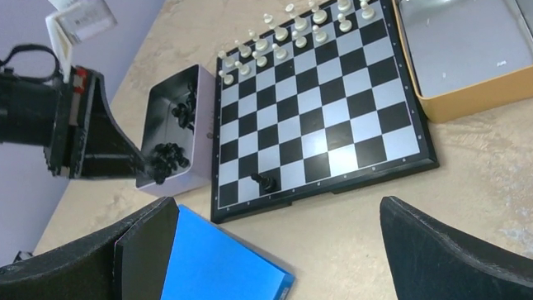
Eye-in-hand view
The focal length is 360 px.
<question>What depth would a depth sensor at the camera report for the board located at (322,126)?</question>
<answer>Relative to the camera, the board located at (322,126) sits at a depth of 42.7 cm.</answer>
<question>How far left/right must the TCP travel to sit in line with the board located at (322,126)?</question>
<answer>Lining my fingers up with the board located at (322,126) takes a sideways move of 5.0 cm right.</answer>
<question>Robot, is the tray located at (477,36) under 51 cm from your finger tips?</question>
<answer>yes</answer>
